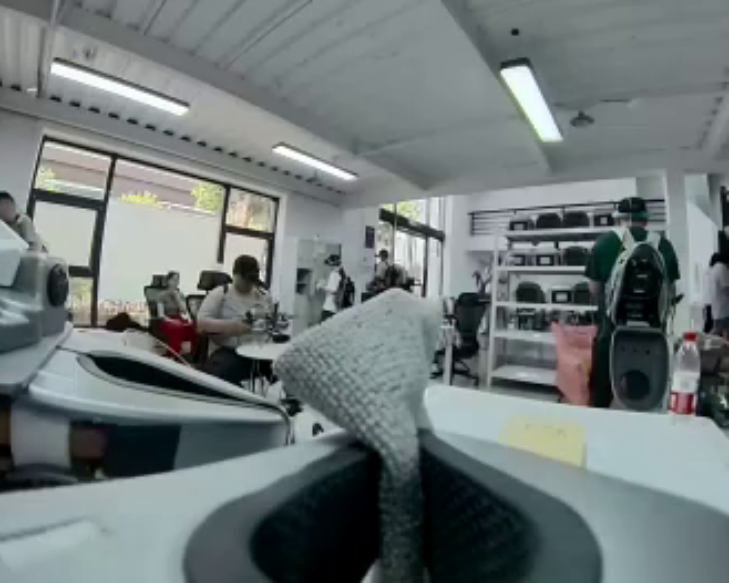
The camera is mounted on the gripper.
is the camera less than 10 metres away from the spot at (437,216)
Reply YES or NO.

YES

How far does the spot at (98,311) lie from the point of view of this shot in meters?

3.79 metres

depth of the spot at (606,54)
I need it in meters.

1.80 metres

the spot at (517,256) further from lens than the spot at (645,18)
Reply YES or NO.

YES

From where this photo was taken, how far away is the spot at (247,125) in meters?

3.70 metres

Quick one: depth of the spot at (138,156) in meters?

3.87 metres

